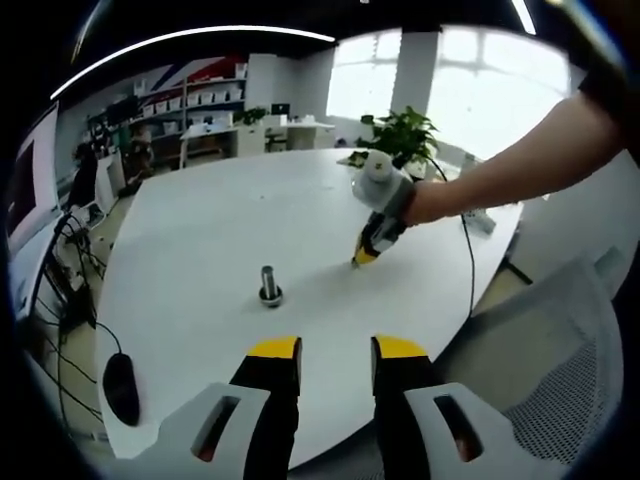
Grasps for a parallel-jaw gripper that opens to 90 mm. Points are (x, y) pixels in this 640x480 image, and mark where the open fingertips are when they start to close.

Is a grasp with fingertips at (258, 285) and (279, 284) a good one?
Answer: Yes

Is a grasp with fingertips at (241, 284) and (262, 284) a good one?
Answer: No

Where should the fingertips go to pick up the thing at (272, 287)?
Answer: [[251, 292], [287, 278]]

